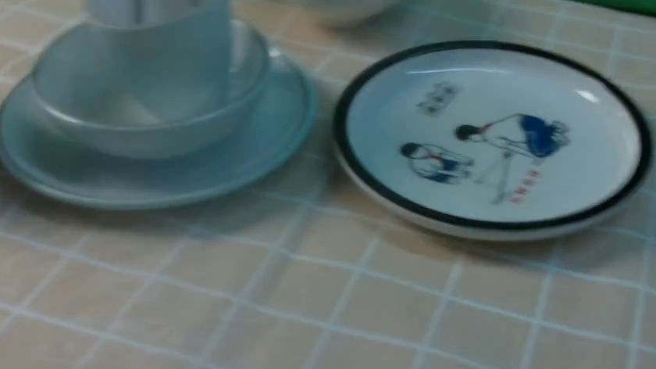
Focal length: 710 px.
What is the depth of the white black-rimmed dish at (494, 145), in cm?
43.0
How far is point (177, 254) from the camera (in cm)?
37.3
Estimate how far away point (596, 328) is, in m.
0.357
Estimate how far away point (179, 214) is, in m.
0.395
